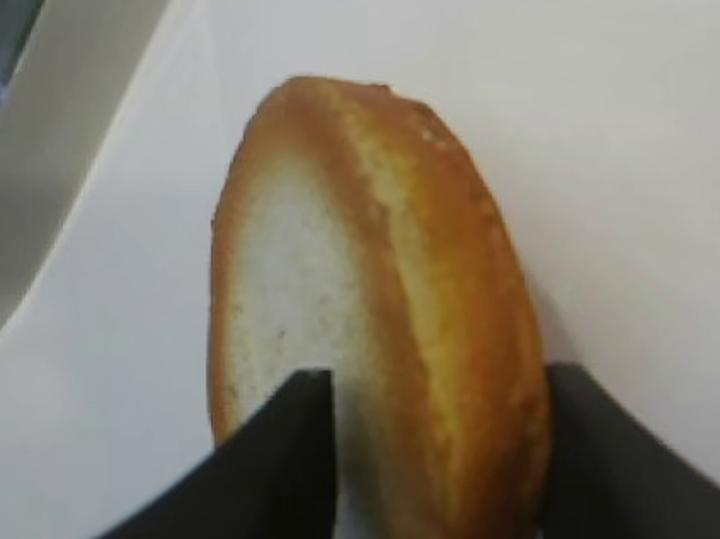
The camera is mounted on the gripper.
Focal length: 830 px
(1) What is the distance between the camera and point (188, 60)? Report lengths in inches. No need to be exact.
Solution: Depth: 8 inches.
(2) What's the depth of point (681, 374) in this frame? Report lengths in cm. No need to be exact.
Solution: The depth is 15 centimetres.
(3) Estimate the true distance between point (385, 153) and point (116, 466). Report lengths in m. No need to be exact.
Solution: It comes to 0.13 metres.
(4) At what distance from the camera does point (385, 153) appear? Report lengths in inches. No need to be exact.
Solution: Estimated at 5 inches.
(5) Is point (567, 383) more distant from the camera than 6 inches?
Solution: no
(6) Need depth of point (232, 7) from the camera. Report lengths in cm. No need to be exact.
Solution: Its depth is about 19 centimetres.
